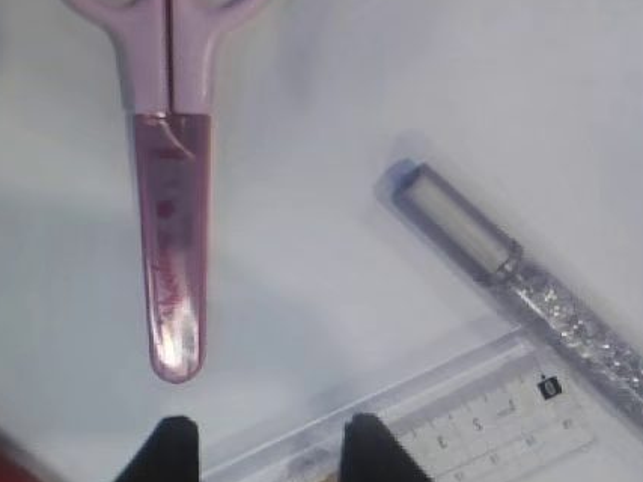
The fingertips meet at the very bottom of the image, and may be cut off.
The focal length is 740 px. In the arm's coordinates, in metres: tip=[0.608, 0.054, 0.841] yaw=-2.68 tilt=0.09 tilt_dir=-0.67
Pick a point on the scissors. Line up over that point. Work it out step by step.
Scissors: at (167, 33)
Where the gripper would land: (278, 310)
Offset right in the image ≈ -0.027 m
Offset up in the image ≈ 0.068 m
Image right, in the arm's axes = (cos(yaw), sin(yaw)) = (cos(-2.68), sin(-2.68)) = (-0.895, -0.445)
Image up, in the arm's axes = (-sin(yaw), cos(yaw)) = (0.445, -0.895)
Move = offset right × image right + offset up × image up = -0.027 × (-0.895, -0.445) + 0.068 × (0.445, -0.895) = (0.054, -0.049) m
Target = tip + move = (0.608, 0.054) + (0.054, -0.049) = (0.662, 0.005) m
Length of the move = √(0.054² + (-0.049)²) = 0.073 m
Lined up before the move (within 0.02 m)? 0.073 ≥ 0.02, so no
